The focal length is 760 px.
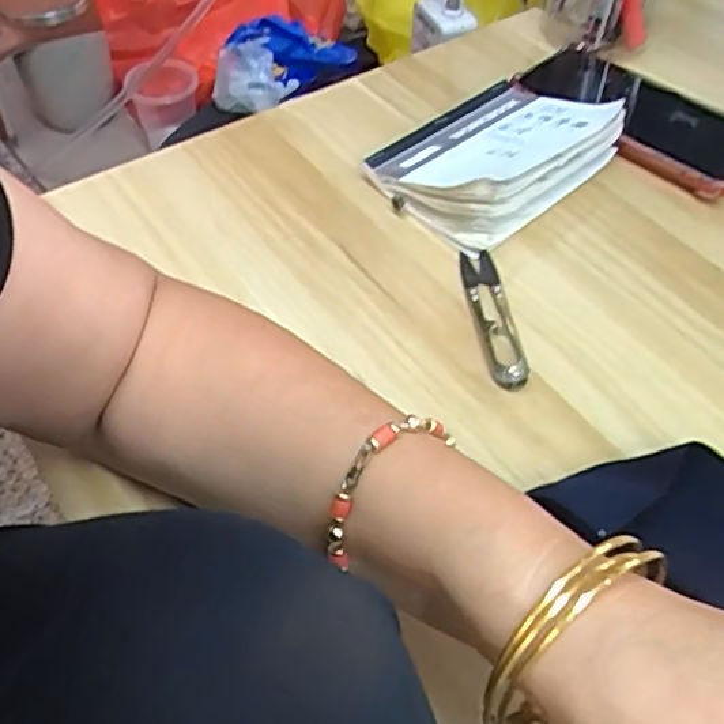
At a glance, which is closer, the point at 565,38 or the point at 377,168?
the point at 377,168

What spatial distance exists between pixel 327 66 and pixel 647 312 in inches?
15.32

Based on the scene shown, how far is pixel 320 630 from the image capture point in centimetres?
18.3

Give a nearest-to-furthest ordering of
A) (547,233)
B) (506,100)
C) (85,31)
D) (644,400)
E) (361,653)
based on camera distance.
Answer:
(361,653) → (644,400) → (547,233) → (506,100) → (85,31)

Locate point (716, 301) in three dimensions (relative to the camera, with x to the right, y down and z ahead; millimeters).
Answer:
(197, -34, 420)

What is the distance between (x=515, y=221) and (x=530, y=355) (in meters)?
0.092

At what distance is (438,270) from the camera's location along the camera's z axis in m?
0.425

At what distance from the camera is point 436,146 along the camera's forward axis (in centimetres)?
47.4

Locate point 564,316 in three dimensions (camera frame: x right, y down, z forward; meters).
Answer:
(0.108, -0.024, 0.405)

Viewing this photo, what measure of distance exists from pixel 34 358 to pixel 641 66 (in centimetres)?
47.8

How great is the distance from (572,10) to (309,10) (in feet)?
1.018

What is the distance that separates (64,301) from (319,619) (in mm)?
136

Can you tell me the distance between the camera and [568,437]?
0.358m

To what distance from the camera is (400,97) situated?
1.721ft

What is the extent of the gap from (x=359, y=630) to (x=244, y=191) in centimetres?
33.5

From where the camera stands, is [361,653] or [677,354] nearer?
[361,653]

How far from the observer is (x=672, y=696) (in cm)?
16.2

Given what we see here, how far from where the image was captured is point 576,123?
1.513 ft

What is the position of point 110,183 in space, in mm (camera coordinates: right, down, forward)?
(-154, -110, 463)

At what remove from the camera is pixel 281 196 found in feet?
1.505

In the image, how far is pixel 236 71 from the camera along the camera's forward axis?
64.1 cm

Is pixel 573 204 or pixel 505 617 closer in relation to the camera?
pixel 505 617

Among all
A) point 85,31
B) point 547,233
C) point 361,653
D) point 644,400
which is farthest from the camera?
point 85,31
